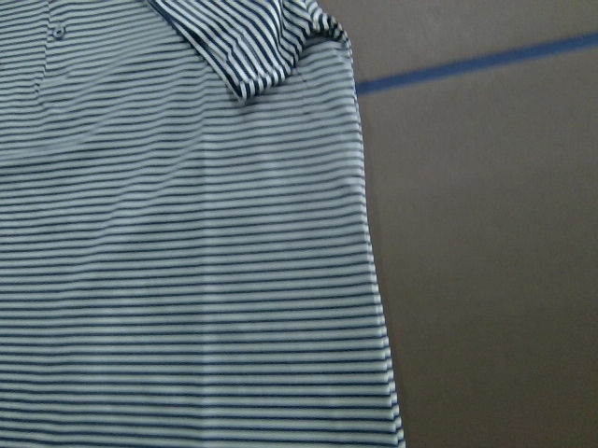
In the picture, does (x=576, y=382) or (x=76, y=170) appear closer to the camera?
(x=576, y=382)

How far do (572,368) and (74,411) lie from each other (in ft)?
0.990

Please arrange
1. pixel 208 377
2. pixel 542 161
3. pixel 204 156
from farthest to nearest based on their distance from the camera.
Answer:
pixel 204 156, pixel 208 377, pixel 542 161

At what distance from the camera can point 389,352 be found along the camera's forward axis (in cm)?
24.5

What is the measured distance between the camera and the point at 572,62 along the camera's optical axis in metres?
0.256

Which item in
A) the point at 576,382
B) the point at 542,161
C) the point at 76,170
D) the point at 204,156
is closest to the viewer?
the point at 576,382

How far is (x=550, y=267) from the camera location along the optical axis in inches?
9.28

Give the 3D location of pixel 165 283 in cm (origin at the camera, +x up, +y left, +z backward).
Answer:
(-4.1, 9.1, -29.1)

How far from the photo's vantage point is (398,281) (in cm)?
25.2

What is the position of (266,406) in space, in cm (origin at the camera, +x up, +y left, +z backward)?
(-11.0, 2.0, -25.7)

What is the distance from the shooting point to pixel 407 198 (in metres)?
0.262

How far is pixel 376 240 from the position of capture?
0.855 feet

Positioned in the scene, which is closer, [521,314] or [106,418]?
[521,314]

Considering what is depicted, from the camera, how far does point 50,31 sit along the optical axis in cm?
37.4

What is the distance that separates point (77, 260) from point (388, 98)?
244mm

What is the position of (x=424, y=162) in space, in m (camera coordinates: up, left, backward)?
(0.037, -0.076, -0.264)

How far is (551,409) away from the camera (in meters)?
0.221

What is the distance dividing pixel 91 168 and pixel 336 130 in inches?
7.46

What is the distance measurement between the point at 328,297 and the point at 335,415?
0.066m

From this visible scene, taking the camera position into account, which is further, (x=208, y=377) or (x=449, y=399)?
(x=208, y=377)

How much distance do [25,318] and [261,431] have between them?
18.9 centimetres

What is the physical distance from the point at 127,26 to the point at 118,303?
0.752ft

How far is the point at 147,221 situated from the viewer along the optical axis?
0.995ft
